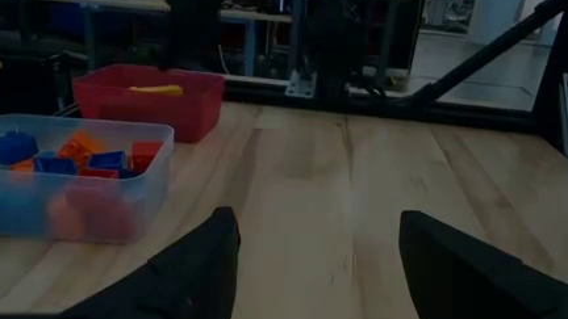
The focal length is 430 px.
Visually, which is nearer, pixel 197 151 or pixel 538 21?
pixel 197 151

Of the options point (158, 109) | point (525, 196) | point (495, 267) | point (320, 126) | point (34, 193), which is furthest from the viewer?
point (320, 126)

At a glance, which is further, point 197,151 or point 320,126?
point 320,126

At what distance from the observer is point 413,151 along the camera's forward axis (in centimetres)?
60.3

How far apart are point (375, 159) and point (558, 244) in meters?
0.230

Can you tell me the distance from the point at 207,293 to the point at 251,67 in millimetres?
3242

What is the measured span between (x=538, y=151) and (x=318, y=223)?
0.429 metres

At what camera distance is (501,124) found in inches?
28.72

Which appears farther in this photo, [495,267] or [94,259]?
[94,259]

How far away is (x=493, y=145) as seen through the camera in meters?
0.659

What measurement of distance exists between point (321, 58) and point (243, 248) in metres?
0.438

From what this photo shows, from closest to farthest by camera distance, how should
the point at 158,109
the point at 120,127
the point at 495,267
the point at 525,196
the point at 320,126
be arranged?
the point at 495,267 < the point at 120,127 < the point at 525,196 < the point at 158,109 < the point at 320,126

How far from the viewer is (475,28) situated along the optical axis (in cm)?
403.4

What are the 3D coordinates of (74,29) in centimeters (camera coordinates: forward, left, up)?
(303.3, 149.9, 93.1)

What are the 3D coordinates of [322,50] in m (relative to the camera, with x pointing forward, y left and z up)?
(0.708, -0.065, 0.182)

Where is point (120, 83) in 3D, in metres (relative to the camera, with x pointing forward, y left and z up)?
(0.667, 0.256, 0.120)

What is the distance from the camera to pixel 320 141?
0.612 m

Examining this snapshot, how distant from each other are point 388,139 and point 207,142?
0.881 feet

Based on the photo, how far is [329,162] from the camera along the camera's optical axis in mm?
548

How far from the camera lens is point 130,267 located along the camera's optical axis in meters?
0.339

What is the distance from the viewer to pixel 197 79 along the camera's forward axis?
0.660 meters

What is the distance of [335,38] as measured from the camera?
26.92 inches

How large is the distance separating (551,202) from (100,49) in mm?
3025
